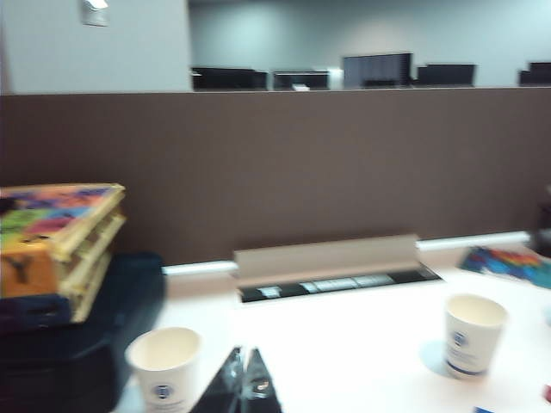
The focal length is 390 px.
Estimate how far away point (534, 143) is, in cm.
81.9
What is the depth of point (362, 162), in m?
0.753
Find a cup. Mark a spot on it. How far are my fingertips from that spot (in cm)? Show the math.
Where the fingertips would meet: at (244, 364), depth ≈ 9.5 cm
Cup: at (164, 356), depth ≈ 43.4 cm
Forward = object depth − fingertip depth = 43.4 − 9.5 = 33.9 cm
Right of the fingertips ≈ -12.2 cm
Down from the fingertips ≈ 12.7 cm
Total distance = √(forward² + right² + down²) = √(33.9² + (-12.2)² + 12.7²) = 38.2 cm
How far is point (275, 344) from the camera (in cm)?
54.5
